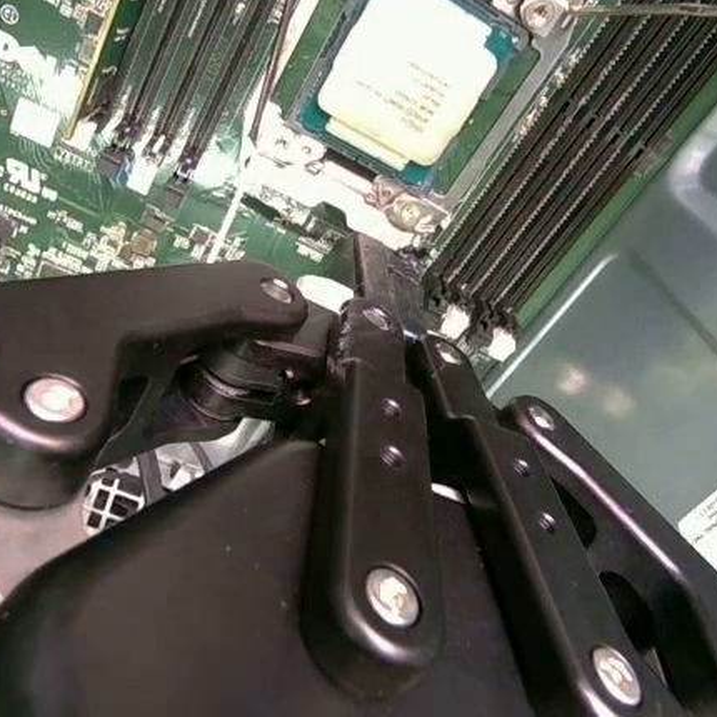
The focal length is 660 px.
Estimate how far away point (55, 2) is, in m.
0.189
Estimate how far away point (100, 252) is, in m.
0.232
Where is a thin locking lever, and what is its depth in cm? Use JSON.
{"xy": [677, 9], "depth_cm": 14.6}
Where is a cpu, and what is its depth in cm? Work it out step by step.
Location: (402, 75)
Opposite edges: (363, 149), (455, 0)
Apparent span = sqrt((455 - 363)**2 + (149 - 0)**2) = 175 px
Physical span ~ 4.9 cm
Distance = focal length * physical span / apparent span = 660 * 4.9 / 175 = 18.5 cm
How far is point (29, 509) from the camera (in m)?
0.068
